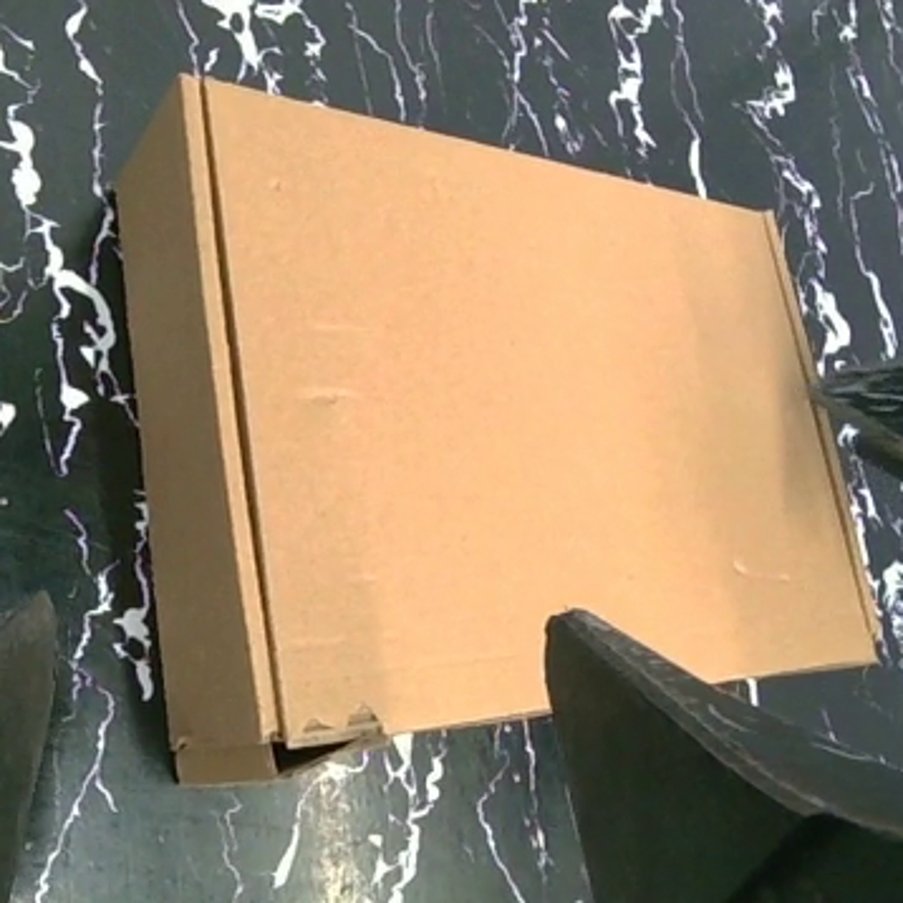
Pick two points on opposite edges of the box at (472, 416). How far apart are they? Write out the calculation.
Actual span ≈ 18.0 cm
Edges: (418, 131), (530, 713)
Apparent span = √((530 - 418)² + (713 - 131)²) = 593 px
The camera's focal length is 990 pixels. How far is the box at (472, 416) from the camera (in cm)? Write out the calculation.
Distance from the camera = focal length × actual span / apparent span = 990 × 18.0 / 593 = 30.1 cm
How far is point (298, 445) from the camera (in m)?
0.256
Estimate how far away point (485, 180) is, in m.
0.316
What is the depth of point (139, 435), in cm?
30.1
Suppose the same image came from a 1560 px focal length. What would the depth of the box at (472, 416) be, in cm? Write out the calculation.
Distance from the camera = focal length × actual span / apparent span = 1560 × 18.0 / 593 = 47.4 cm
